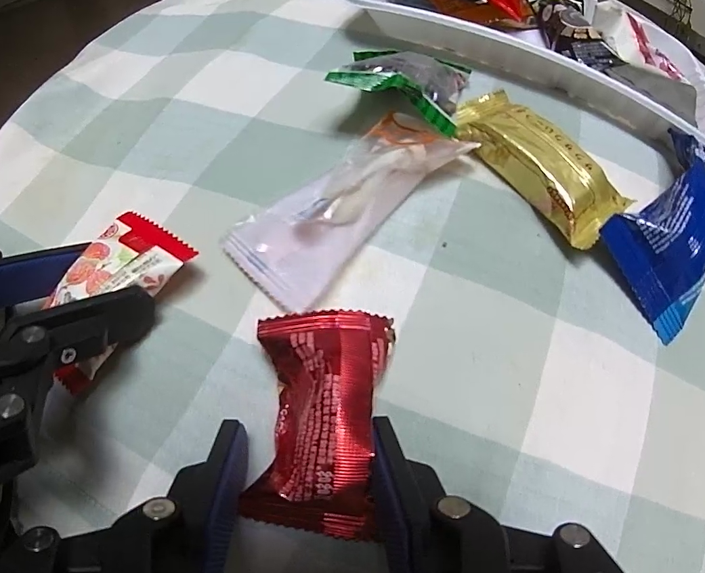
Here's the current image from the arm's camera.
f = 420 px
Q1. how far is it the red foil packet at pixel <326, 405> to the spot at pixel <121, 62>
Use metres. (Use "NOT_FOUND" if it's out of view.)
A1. 0.273

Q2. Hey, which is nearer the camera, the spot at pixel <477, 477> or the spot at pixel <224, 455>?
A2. spot at pixel <224, 455>

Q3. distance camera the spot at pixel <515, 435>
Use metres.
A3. 0.119

